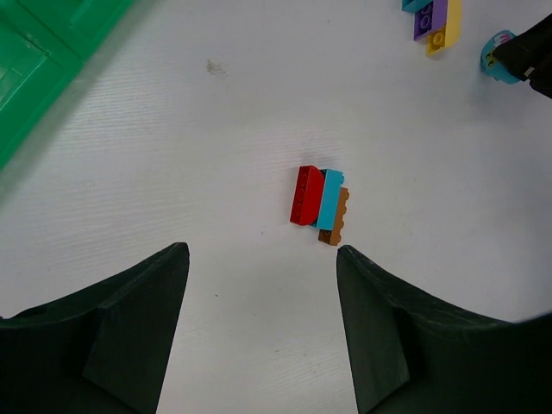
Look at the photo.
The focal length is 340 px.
Can you tell me whether the point at (365, 245) or the point at (47, 84) is closer to the camera?
Answer: the point at (47, 84)
what's the real distance the green tray located at (34, 60) to the point at (365, 245)
Answer in cm. Roughly is fine.
Answer: 37 cm
From where this photo was taken, how far away is the point at (253, 222)? Answer in cm. Roughly is fine.
Answer: 37 cm
Which has the lower depth value, the point at (332, 112) or the green tray located at (34, 60)?
Answer: the green tray located at (34, 60)
How far is the point at (244, 90) located from the point at (369, 287)? Answer in cm. Roughly is fine.
Answer: 30 cm
